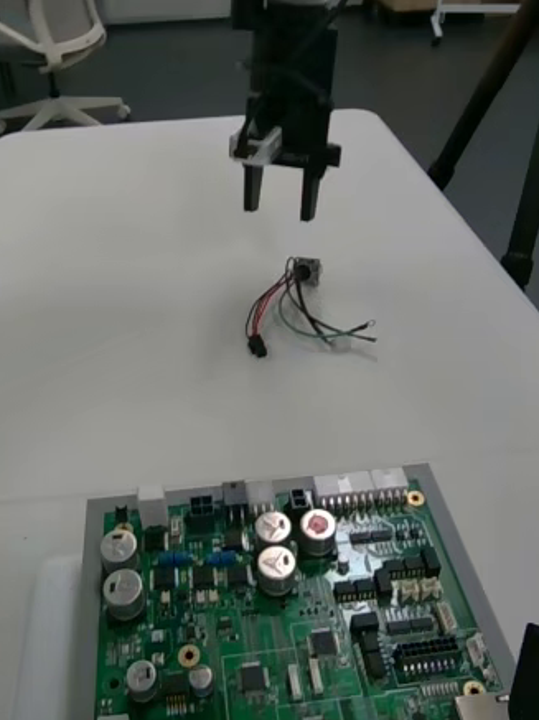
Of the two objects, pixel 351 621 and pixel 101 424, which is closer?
pixel 351 621

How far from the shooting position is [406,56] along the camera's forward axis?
4101 millimetres

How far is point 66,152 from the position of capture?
1106 millimetres

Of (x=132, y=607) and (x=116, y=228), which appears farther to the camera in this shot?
(x=116, y=228)

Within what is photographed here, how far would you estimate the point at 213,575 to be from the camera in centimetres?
31.9

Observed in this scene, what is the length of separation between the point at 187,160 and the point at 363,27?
433.8 cm

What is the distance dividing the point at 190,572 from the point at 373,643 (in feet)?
0.300

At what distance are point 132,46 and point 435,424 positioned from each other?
4.574 meters

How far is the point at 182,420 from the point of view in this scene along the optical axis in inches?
23.45

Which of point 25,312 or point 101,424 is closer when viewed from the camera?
point 101,424

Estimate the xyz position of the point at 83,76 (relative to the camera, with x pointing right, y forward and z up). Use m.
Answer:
(-1.163, 3.900, 1.773)

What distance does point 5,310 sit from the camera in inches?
28.80

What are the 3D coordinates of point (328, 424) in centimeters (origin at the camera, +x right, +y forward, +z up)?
(5.3, 59.3, -5.7)

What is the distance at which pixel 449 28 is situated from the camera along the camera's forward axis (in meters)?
4.621

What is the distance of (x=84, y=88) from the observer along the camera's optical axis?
146.63 inches

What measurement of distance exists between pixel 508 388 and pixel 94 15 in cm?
308.5

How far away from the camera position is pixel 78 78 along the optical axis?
387.1 centimetres
